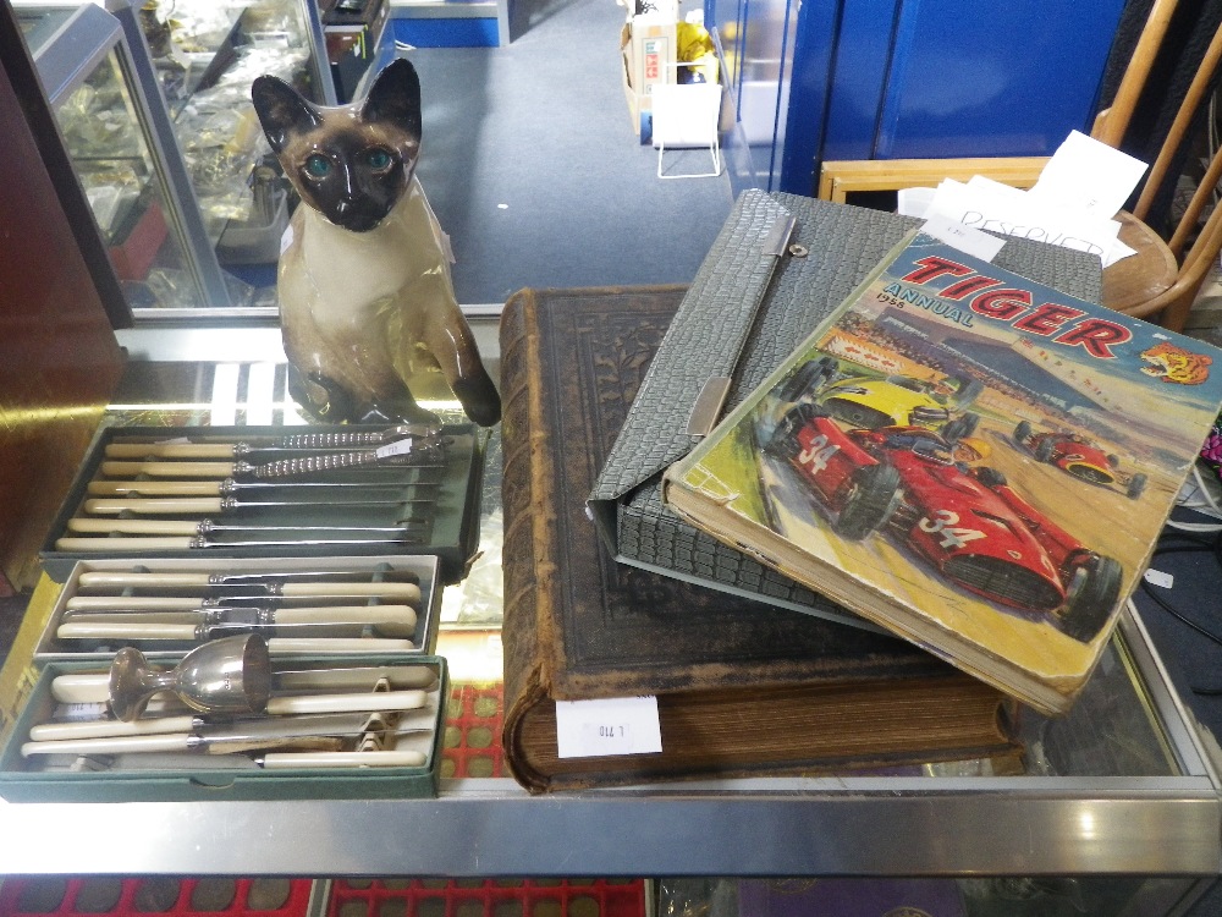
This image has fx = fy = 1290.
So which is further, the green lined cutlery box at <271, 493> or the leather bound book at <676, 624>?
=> green lined cutlery box
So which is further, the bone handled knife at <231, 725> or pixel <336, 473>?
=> pixel <336, 473>
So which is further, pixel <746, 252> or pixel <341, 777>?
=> pixel <746, 252>
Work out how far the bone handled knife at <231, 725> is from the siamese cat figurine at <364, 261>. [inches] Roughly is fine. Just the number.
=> 11
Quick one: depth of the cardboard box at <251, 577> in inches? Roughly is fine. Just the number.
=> 29
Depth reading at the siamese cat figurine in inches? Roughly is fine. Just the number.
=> 30
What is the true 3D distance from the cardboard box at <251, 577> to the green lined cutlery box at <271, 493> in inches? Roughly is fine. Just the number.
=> 3
